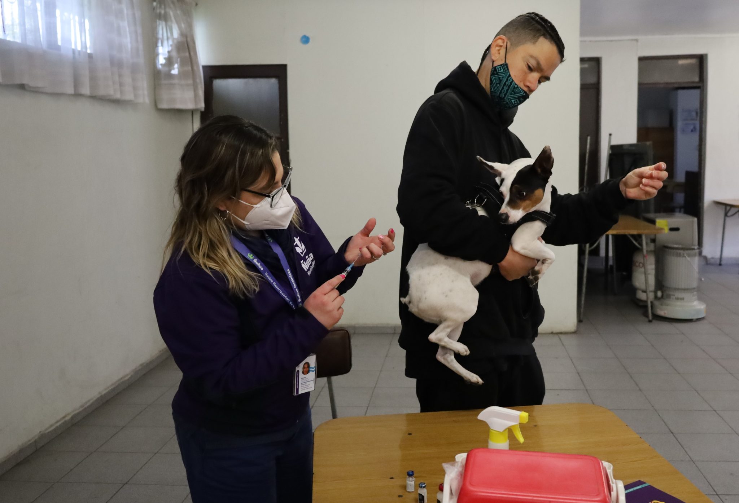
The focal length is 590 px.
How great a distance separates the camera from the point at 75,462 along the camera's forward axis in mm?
2840

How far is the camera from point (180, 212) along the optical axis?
1.30 meters

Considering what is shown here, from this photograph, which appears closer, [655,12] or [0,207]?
[0,207]

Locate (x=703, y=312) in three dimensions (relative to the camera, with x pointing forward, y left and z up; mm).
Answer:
(5113, -2879, -529)

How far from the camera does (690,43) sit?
748 centimetres

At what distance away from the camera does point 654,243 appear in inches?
215

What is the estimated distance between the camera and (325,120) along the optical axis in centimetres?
478

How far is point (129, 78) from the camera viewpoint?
369 centimetres

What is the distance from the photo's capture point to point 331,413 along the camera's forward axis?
11.0 ft

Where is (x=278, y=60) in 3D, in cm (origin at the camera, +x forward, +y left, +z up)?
(474, 73, 153)

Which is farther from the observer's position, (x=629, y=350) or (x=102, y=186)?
(x=629, y=350)

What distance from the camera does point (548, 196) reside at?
1415 mm

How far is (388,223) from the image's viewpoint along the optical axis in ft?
15.9

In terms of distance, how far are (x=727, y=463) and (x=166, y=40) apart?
4.23m

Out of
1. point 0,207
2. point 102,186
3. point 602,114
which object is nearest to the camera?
point 0,207

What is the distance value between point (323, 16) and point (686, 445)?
151 inches

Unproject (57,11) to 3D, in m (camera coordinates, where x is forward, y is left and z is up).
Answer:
(3.02, 1.59, 1.22)

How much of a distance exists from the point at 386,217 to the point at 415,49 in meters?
1.34

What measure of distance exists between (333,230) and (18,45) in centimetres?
266

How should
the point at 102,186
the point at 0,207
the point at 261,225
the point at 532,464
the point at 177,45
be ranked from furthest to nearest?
the point at 177,45, the point at 102,186, the point at 0,207, the point at 261,225, the point at 532,464

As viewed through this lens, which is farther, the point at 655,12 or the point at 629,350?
the point at 655,12

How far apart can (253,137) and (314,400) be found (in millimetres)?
2521

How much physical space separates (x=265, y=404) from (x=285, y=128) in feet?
12.3
